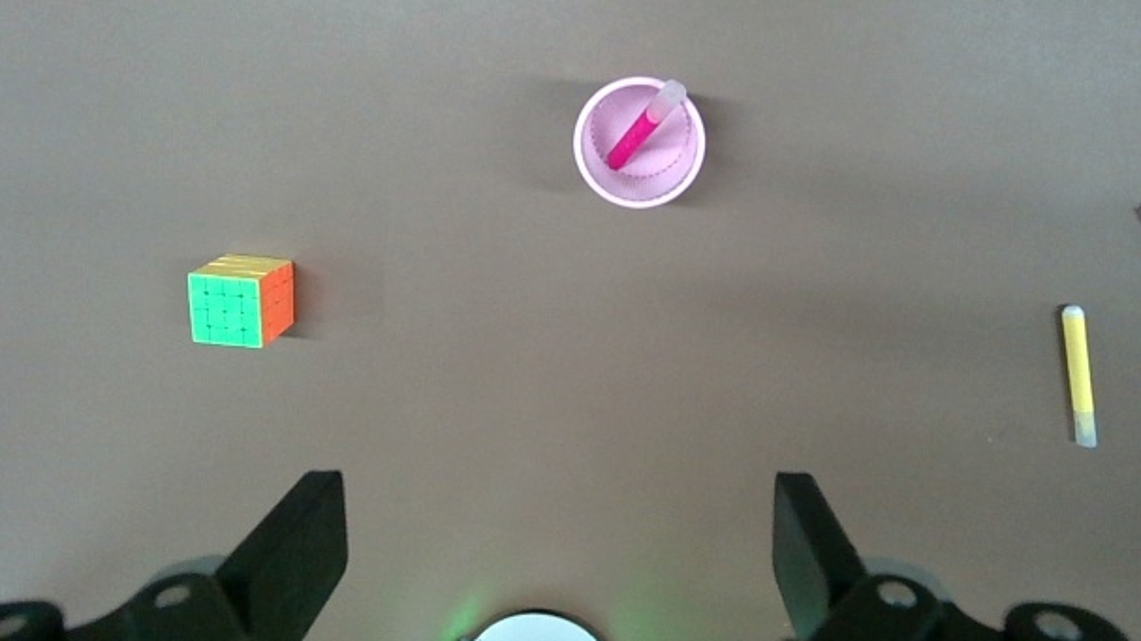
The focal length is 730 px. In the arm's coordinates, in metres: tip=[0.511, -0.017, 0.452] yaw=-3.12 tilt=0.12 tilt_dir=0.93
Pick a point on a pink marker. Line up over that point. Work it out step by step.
Pink marker: at (670, 96)
Going straight down, the gripper lands at: (633, 217)
Error right in the picture ~ 0.029 m
Error up in the picture ~ 0.097 m
Picture right, in the arm's axes = (cos(yaw), sin(yaw)) = (cos(-3.12), sin(-3.12)) = (-1.000, -0.022)
Picture up, in the arm's axes = (-sin(yaw), cos(yaw)) = (0.022, -1.000)
Move = error right * picture right + error up * picture up = 0.029 * (-1.000, -0.022) + 0.097 * (0.022, -1.000) = (-0.027, -0.098) m
Goal = tip + move = (0.511, -0.017) + (-0.027, -0.098) = (0.484, -0.115) m
Length of the move = sqrt((-0.027)**2 + (-0.098)**2) = 0.102 m
Lined up before moving (within 0.02 m)? 0.102 >= 0.02, so no
